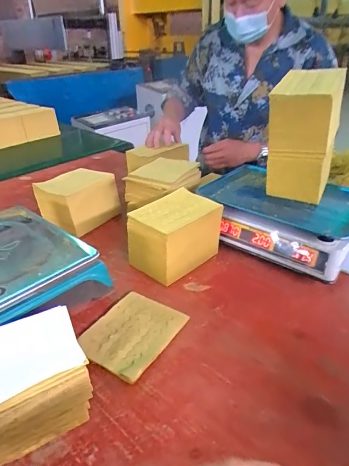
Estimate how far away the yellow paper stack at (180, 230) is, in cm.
70.7
